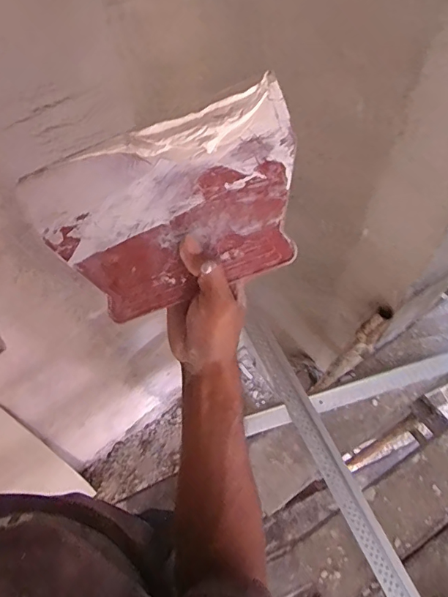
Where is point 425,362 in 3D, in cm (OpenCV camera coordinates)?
(32.1, 10.2, 73.2)

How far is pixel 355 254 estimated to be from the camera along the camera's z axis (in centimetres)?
92.9

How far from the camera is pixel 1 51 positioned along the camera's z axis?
2.353 feet

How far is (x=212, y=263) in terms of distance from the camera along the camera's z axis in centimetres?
35.2

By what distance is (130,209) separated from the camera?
0.375m

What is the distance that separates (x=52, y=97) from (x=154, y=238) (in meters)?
0.590

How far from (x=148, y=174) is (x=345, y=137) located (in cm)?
46.5

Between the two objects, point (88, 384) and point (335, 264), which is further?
point (88, 384)

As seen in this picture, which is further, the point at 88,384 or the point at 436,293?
the point at 88,384

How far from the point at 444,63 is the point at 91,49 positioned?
1.907 ft

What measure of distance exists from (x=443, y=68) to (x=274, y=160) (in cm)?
28.1

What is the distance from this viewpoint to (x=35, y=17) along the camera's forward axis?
27.95 inches

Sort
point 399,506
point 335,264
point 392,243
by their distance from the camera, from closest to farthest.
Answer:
point 399,506, point 392,243, point 335,264

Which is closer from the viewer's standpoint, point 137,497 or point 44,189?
point 44,189

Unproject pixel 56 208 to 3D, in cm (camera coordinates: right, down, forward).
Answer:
(-13.8, -7.4, 38.0)

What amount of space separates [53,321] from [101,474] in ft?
4.885

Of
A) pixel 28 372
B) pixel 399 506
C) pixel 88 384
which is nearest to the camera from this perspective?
pixel 399 506

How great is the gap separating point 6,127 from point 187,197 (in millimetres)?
607

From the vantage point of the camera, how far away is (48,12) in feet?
2.341

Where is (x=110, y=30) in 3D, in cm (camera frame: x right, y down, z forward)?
(-19.4, -45.8, 78.5)

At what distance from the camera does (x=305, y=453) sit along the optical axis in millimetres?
714

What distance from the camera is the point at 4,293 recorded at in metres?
1.111

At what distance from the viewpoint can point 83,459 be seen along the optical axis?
2.383 m
